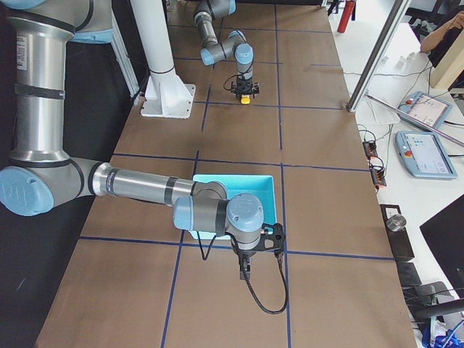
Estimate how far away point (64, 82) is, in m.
0.593
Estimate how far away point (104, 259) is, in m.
0.991
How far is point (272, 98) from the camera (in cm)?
150.4
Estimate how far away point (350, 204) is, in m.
1.121
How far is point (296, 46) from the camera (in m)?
1.810
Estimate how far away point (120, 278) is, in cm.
95.5
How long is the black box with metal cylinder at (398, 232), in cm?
22.6
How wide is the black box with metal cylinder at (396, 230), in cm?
8.6
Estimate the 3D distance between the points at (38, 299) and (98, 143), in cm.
70.3
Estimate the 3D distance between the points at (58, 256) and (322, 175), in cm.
116.3
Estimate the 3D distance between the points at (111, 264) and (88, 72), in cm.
80.2
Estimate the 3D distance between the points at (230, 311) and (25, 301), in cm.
69.5
